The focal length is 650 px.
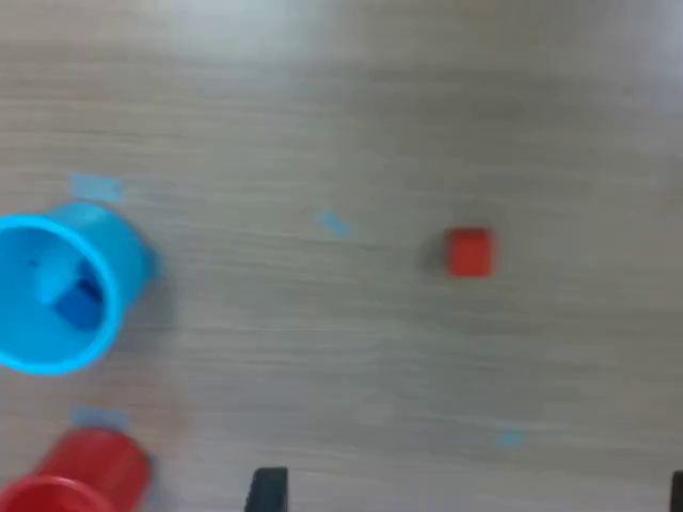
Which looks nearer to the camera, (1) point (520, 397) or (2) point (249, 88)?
(2) point (249, 88)

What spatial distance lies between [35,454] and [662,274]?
1.558 feet

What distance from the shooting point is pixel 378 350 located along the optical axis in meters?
0.465

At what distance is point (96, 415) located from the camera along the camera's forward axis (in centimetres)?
49.4

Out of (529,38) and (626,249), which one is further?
(626,249)

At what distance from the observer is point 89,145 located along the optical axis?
16.77 inches

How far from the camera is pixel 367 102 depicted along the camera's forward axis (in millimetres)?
408

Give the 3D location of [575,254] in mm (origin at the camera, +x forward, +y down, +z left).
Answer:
(435, -2, -156)

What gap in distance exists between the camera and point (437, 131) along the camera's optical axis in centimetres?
41.2

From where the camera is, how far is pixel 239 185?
0.430 m

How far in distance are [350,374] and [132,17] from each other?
27.6 cm

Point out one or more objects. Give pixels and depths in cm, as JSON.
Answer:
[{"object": "red cup", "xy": [76, 478], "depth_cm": 43.0}, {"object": "dark blue cube", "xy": [78, 301], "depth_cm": 42.8}]

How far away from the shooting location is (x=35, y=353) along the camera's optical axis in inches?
16.04

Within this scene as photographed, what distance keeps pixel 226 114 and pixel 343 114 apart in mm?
74

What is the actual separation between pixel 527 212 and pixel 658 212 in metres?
0.082

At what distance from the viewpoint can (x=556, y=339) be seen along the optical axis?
0.456m

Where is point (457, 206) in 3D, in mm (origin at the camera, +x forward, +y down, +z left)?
(428, -34, -77)

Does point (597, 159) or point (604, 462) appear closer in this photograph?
point (597, 159)
